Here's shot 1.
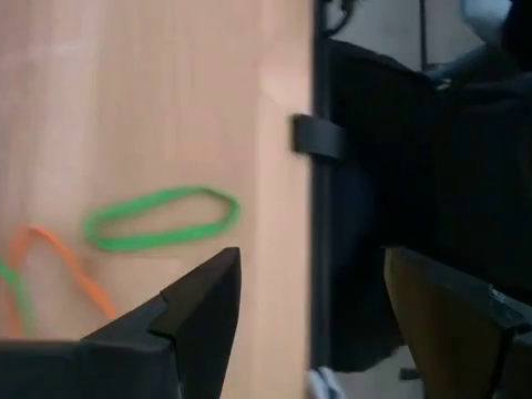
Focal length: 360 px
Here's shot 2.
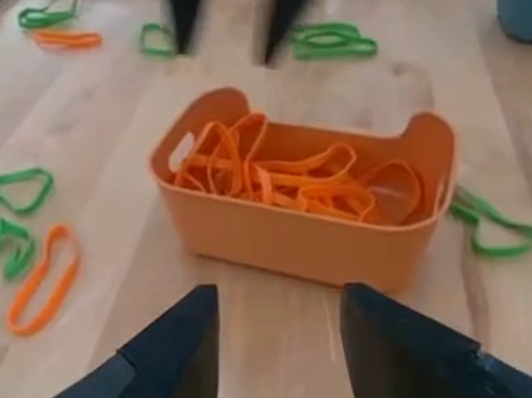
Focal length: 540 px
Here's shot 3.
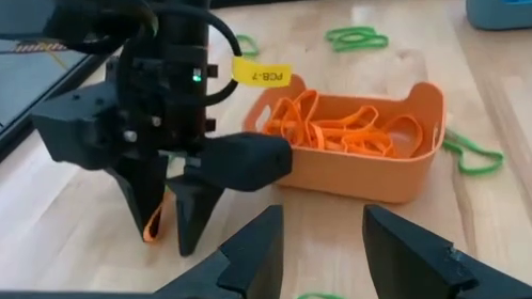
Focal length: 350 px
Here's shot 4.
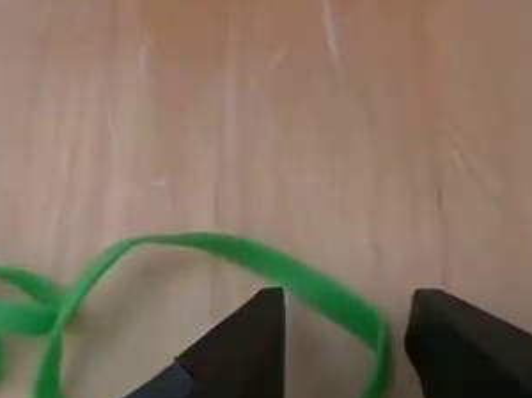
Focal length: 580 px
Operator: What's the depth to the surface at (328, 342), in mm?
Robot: 108 mm.
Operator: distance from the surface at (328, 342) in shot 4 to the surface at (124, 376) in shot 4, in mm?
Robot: 41 mm.
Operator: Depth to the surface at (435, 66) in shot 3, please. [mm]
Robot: 403 mm.
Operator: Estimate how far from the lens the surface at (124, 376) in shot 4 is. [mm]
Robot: 115 mm.
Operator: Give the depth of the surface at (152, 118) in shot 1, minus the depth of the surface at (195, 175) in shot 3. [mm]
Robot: -63 mm.
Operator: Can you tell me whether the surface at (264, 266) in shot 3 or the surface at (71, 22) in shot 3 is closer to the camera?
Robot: The surface at (264, 266) in shot 3.
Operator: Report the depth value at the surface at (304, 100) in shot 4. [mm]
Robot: 125 mm.
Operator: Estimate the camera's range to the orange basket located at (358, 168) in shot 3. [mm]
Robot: 246 mm.
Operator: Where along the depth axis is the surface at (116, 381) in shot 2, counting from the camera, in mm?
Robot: 64 mm.
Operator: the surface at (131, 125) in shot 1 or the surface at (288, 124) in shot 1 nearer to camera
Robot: The surface at (131, 125) in shot 1.
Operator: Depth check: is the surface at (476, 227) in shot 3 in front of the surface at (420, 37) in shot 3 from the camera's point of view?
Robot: Yes.
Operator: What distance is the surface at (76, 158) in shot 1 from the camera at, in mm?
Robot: 159 mm.
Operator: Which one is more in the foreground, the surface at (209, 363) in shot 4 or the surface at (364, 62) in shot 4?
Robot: The surface at (209, 363) in shot 4.
